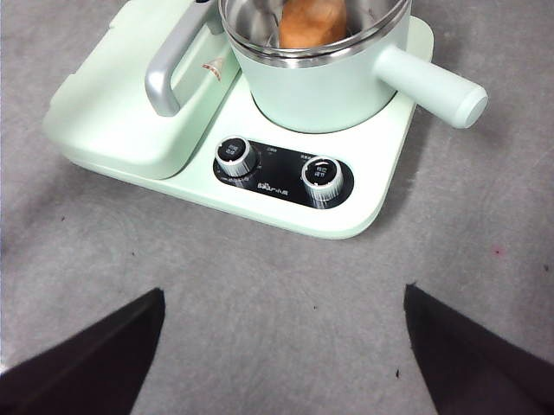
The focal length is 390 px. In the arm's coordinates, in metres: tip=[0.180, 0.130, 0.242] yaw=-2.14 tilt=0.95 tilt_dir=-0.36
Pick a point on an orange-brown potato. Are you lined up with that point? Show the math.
Orange-brown potato: pixel (312, 23)
Going straight down, the gripper lands at: (361, 389)
Error right in the picture ≈ 0.001 m
Error up in the picture ≈ 0.251 m
Picture right, in the arm's axes = (cos(yaw), sin(yaw)) = (cos(-2.14), sin(-2.14)) = (-0.539, -0.842)
Picture up, in the arm's axes = (-sin(yaw), cos(yaw)) = (0.842, -0.539)
Move = error right · picture right + error up · picture up = 0.001 · (-0.539, -0.842) + 0.251 · (0.842, -0.539) = (0.211, -0.136) m
New position = tip + move = (0.180, 0.130) + (0.211, -0.136) = (0.391, -0.006) m
Length of the move = √(0.211² + (-0.136)²) = 0.251 m
Lined up (within 0.02 m)? 0.251 ≥ 0.02, so no
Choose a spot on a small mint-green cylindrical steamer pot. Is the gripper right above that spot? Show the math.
Small mint-green cylindrical steamer pot: pixel (325, 88)
Going straight down, the gripper lands at: (361, 389)
Error right in the picture ≈ 0.004 m
Error up in the picture ≈ 0.203 m
Picture right, in the arm's axes = (cos(yaw), sin(yaw)) = (cos(-2.14), sin(-2.14)) = (-0.539, -0.842)
Picture up, in the arm's axes = (-sin(yaw), cos(yaw)) = (0.842, -0.539)
Move = error right · picture right + error up · picture up = 0.004 · (-0.539, -0.842) + 0.203 · (0.842, -0.539) = (0.169, -0.113) m
New position = tip + move = (0.180, 0.130) + (0.169, -0.113) = (0.349, 0.017) m
Length of the move = √(0.169² + (-0.113)²) = 0.203 m
Lined up (within 0.02 m)? 0.203 ≥ 0.02, so no
